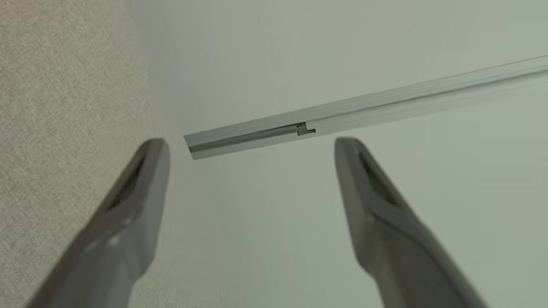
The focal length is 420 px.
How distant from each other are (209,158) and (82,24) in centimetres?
56.3

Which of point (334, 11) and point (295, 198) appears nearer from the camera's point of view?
point (334, 11)

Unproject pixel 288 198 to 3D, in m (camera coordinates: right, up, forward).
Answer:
(0.028, -0.094, 0.898)

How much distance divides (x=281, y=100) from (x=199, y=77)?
153 mm

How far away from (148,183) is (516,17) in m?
0.759

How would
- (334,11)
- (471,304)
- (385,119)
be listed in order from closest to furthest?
(471,304)
(334,11)
(385,119)

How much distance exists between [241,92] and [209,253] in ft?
1.220

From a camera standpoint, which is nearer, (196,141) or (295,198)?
(196,141)

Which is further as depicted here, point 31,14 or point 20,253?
point 31,14

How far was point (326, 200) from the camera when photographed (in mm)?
902

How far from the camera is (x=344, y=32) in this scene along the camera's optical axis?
2.255 feet

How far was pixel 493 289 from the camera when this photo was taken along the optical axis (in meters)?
1.011

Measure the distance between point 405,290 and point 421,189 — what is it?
856mm

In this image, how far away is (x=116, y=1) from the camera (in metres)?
0.352

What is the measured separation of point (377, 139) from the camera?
820 millimetres

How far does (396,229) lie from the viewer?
0.256 feet

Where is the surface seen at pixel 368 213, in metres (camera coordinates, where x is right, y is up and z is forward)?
(0.018, -0.011, 0.082)

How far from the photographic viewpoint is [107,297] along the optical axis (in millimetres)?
72

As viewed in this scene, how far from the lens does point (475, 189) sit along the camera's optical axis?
86.9 cm

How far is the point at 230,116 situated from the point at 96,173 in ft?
1.730

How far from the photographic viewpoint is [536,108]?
76.4cm

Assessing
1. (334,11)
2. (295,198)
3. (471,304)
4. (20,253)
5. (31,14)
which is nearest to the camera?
(471,304)

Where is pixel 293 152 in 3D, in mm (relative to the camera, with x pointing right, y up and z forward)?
(37, 4, 831)
